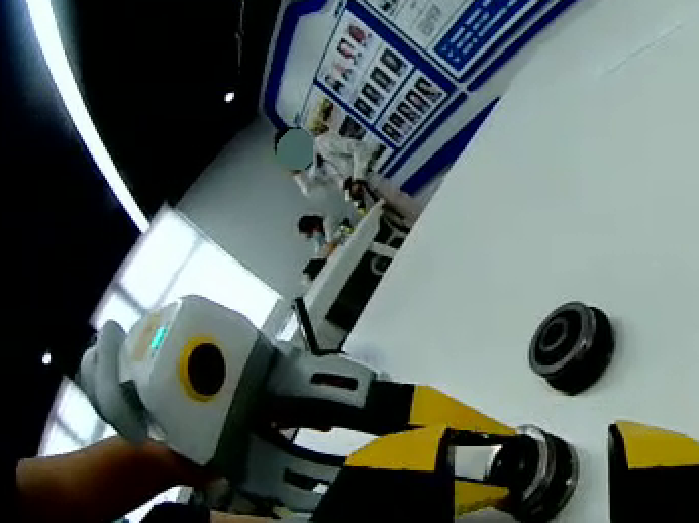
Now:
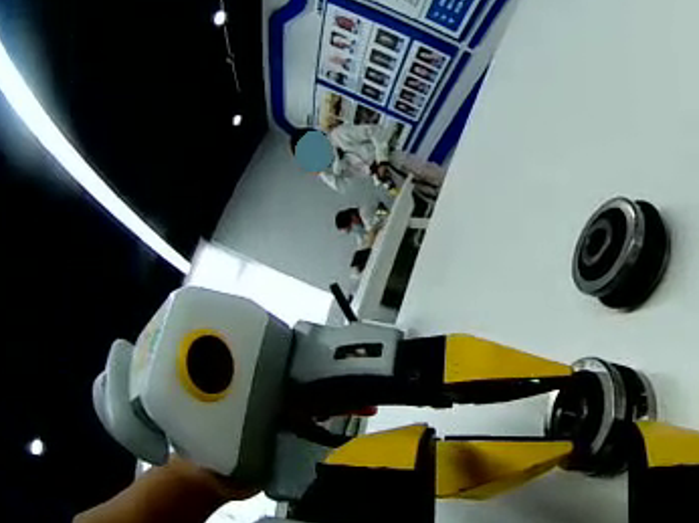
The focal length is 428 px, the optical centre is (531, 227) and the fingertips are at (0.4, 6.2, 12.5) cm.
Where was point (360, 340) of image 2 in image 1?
[336, 371]
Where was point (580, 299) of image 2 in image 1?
[531, 377]
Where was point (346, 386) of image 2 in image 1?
[318, 407]
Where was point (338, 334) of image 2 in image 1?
[316, 361]
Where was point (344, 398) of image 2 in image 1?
[313, 416]
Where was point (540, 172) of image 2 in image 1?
[512, 252]
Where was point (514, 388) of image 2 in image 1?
[466, 438]
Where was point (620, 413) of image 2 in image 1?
[549, 474]
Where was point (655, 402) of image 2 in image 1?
[578, 471]
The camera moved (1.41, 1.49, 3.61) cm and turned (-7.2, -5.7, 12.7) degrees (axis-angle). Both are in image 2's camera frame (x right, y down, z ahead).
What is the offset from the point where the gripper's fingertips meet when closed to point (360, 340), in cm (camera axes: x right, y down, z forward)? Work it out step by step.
In image 1: (336, 371)
Lens distortion: noticeable, but triangulation still works here
Corrected for the turn = (336, 371) rotated by (7.2, 5.7, -12.7) degrees = (419, 341)
Disparity in x = 419 - 360 = 59 px
Pixels from centre = 419 - 531 = -112 px
Depth = (focal length * move right - pixels from centre * move ahead) / disparity = (428 * 1.41 - (-112) * 3.61) / 59 = (603.48 - (-404.32)) / 59 = 1007.8 / 59 = 17.1 cm
Right of the camera ~ -7.4 cm
Down from the camera ~ 4.9 cm
From the fingertips = (right, down, depth) - fingertips = (-7.4, 4.9, 17.1) - (0.4, 6.2, 12.5) = (-7.8, -1.3, 4.6) cm
If I closed now, would that point be between the fingertips? no
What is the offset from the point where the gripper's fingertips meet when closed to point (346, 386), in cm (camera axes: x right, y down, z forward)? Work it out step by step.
In image 1: (318, 407)
Lens distortion: noticeable, but triangulation still works here
Corrected for the turn = (318, 407) rotated by (7.2, 5.7, -12.7) degrees = (412, 375)
Disparity in x = 412 - 346 = 66 px
Pixels from centre = 412 - 531 = -119 px
Depth = (focal length * move right - pixels from centre * move ahead) / disparity = (428 * 1.41 - (-119) * 3.61) / 66 = (603.48 - (-429.59)) / 66 = 1033.07 / 66 = 15.7 cm
Right of the camera ~ -7.6 cm
Down from the camera ~ 6.6 cm
From the fingertips = (right, down, depth) - fingertips = (-7.6, 6.6, 15.7) - (0.4, 6.2, 12.5) = (-8.0, 0.4, 3.2) cm
If I closed now, would that point be between the fingertips? no
